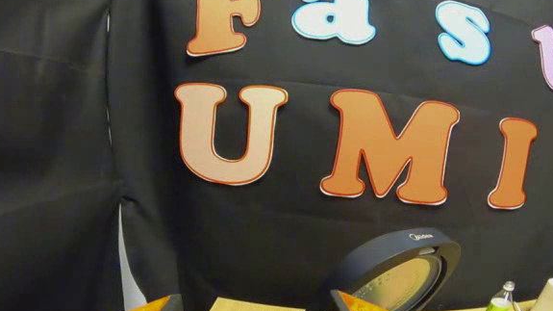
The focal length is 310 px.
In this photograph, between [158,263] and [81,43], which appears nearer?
[81,43]

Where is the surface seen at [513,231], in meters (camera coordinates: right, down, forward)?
(0.766, 0.261, 0.743)

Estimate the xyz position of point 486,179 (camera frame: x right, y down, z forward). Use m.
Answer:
(0.618, 0.072, 0.751)

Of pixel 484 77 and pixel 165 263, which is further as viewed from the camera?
pixel 165 263

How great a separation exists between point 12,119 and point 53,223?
305mm

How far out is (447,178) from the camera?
765 millimetres

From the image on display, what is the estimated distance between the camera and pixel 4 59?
0.432 metres

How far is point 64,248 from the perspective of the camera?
2.048ft

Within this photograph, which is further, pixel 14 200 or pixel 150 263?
pixel 150 263

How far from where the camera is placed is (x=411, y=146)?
766 millimetres

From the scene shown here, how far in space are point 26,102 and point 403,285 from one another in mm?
844

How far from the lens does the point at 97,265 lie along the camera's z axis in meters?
0.762

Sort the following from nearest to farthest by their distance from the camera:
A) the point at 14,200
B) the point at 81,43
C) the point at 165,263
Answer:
the point at 14,200, the point at 81,43, the point at 165,263

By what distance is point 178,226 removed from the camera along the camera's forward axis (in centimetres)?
97.1

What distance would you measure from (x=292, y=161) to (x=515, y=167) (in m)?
0.699

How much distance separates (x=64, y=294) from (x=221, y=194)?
563 mm

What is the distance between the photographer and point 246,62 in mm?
812

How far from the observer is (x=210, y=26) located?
32.13 inches

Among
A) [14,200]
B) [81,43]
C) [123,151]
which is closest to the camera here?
[14,200]

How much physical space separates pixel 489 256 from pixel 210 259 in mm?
917

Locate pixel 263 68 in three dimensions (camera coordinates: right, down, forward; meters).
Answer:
(-0.031, -0.268, 0.807)

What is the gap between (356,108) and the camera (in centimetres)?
77.3

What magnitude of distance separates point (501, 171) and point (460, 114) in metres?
0.243
